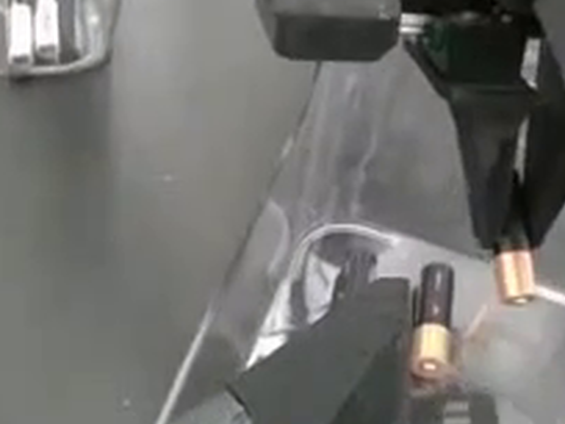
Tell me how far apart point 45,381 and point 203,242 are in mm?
85

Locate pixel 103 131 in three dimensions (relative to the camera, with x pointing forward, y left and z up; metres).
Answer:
(0.423, 0.076, 0.036)

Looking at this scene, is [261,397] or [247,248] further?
[247,248]

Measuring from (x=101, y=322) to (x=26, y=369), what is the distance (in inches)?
1.21

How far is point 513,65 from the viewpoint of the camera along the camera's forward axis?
10.63 inches

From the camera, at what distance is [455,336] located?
0.37 metres

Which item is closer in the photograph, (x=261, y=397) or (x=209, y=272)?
(x=261, y=397)

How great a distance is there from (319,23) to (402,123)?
0.713 feet

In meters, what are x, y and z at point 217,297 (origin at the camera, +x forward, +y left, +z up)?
(0.372, 0.024, -0.034)

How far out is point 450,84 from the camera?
0.27m

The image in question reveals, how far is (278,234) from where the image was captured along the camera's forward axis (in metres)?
0.40

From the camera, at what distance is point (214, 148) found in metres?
0.43

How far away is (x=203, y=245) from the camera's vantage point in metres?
0.39

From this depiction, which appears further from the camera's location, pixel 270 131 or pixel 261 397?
pixel 270 131

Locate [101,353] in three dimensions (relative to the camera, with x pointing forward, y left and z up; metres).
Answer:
(0.346, 0.062, -0.050)

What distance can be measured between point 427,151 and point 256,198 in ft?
0.31

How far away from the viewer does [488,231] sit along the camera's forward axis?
1.015ft

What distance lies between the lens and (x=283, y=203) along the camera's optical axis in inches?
16.17

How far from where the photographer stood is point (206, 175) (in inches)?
16.38

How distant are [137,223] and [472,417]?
0.517ft
